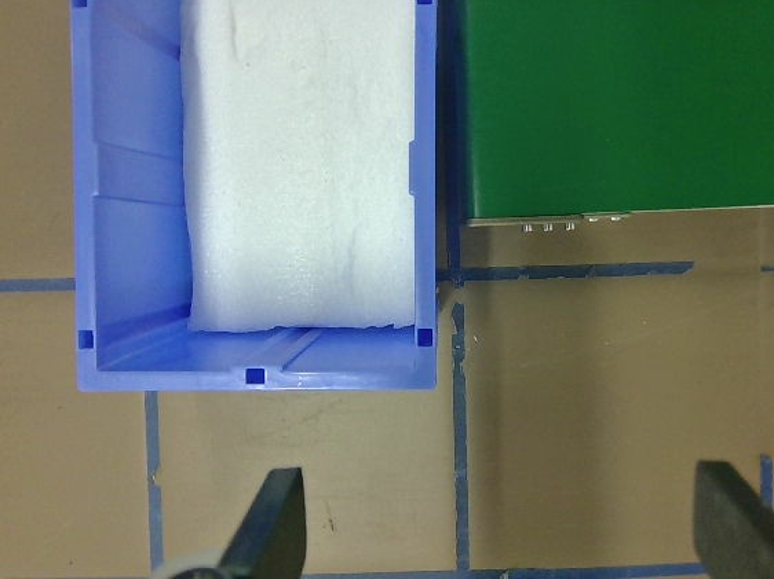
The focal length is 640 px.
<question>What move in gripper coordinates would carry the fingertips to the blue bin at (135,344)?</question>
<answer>left by 206 millimetres; down by 27 millimetres; forward by 234 millimetres</answer>
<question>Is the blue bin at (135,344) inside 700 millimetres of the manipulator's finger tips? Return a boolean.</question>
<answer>true</answer>
